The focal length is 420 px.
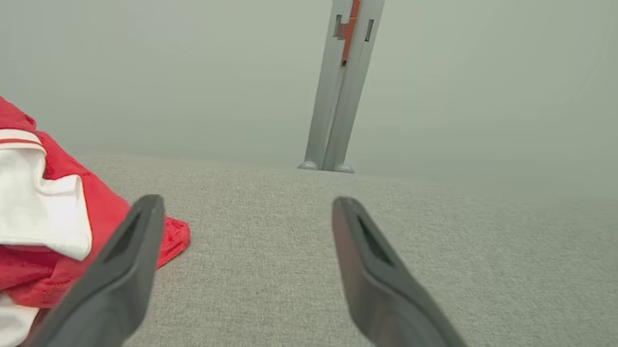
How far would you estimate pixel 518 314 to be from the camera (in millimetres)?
314

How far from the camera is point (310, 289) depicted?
29.5 centimetres

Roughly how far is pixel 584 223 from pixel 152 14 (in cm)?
63.8

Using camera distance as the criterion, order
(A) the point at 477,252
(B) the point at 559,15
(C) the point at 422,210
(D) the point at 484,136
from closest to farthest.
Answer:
(A) the point at 477,252 → (C) the point at 422,210 → (B) the point at 559,15 → (D) the point at 484,136

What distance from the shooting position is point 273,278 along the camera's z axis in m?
0.297

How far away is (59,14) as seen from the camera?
624 millimetres

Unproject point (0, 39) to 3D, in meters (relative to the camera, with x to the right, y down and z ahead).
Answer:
(-0.509, -0.227, 0.621)

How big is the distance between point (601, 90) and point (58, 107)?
969mm

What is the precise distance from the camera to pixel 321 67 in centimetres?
73.4

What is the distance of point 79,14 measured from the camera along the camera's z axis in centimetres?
62.9

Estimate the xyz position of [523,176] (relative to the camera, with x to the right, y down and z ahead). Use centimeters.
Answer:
(41.1, 0.6, 89.3)

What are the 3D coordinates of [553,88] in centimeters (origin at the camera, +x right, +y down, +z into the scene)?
(42.5, -14.9, 81.6)

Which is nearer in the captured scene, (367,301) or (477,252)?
(367,301)

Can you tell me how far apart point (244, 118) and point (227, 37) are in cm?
14.3

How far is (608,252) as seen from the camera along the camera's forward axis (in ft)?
1.378

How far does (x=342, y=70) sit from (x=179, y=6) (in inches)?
11.52

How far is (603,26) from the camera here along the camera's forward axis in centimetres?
77.8

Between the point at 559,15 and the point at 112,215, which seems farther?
the point at 559,15

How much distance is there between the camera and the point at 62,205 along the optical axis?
276mm

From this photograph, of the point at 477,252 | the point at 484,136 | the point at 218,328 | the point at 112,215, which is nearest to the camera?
the point at 218,328

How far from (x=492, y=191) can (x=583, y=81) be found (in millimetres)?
443

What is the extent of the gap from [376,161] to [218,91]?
32.8cm
